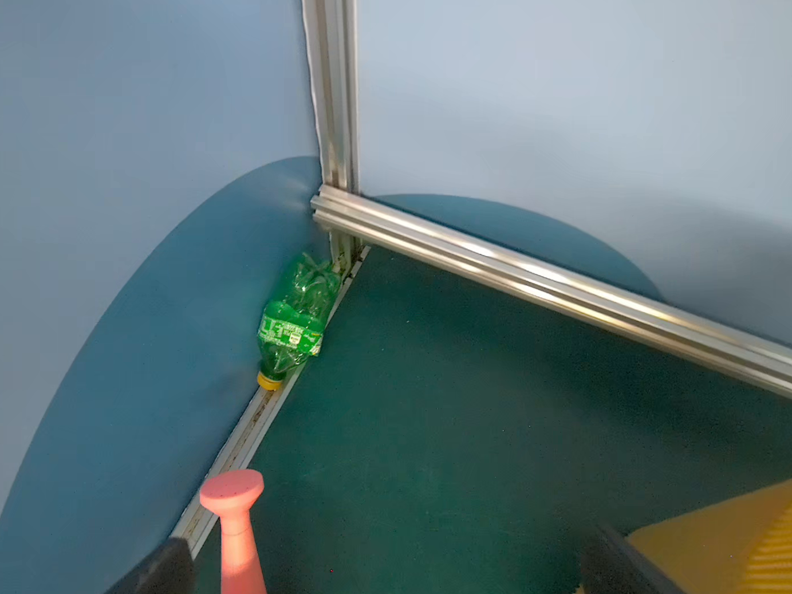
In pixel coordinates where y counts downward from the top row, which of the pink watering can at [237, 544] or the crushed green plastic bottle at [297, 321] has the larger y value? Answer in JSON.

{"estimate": "the pink watering can"}

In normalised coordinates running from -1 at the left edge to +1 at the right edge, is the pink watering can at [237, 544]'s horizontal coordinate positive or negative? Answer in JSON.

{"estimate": "negative"}

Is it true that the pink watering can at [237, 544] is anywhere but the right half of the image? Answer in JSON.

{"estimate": "yes"}

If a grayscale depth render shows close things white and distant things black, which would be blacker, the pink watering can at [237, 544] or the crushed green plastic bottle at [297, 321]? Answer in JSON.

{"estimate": "the crushed green plastic bottle"}

